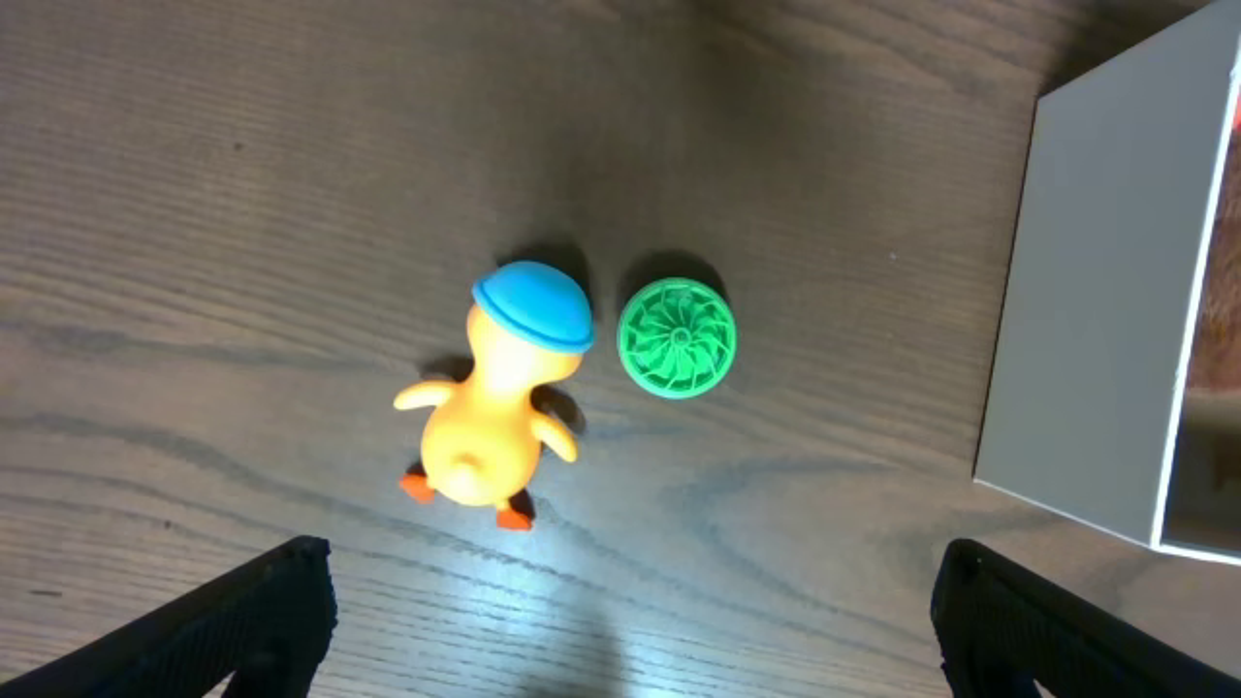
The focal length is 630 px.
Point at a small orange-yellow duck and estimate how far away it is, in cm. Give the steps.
Position in the image: (489, 433)
Endpoints: (443, 493), (578, 288)
Size in pixels = √((578 − 443)² + (493 − 288)²) = 245 px
Actual size ≈ 9.9 cm
Depth = focal length × actual size / size in pixels = 630 × 9.9 / 245 = 25.5 cm
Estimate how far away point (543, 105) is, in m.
0.291
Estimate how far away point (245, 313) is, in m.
0.288
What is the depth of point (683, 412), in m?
0.296
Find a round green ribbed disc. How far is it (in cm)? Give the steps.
Position in the image: (679, 326)
Endpoints: (676, 278), (676, 398)
Size in pixels = 398 − 278 = 120 px
Actual size ≈ 5.2 cm
Depth = focal length × actual size / size in pixels = 630 × 5.2 / 120 = 27.3 cm
